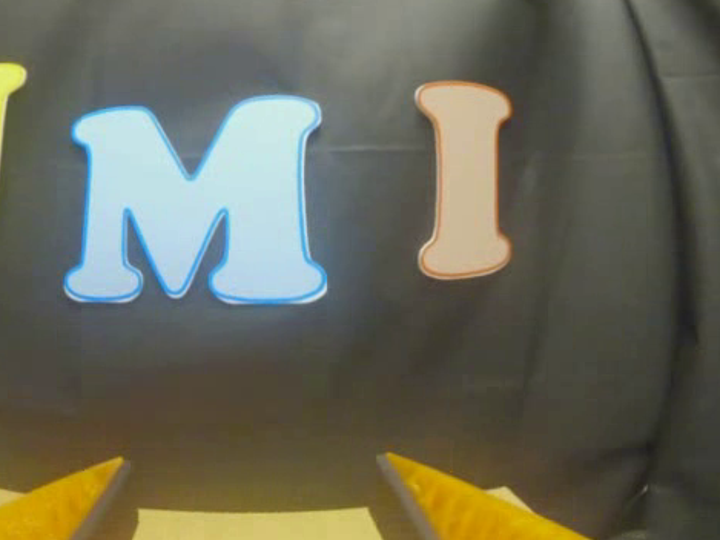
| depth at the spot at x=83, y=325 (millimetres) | 575 |
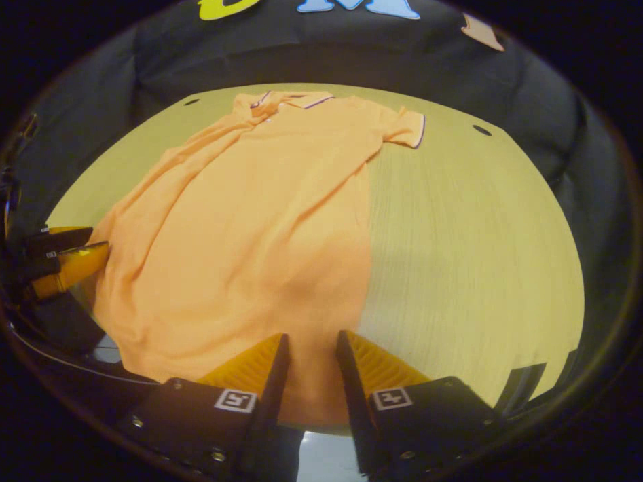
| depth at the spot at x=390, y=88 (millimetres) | 463 |
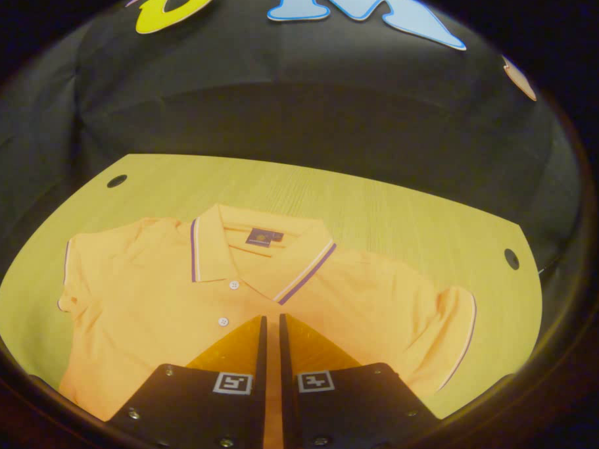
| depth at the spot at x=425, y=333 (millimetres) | 150 |
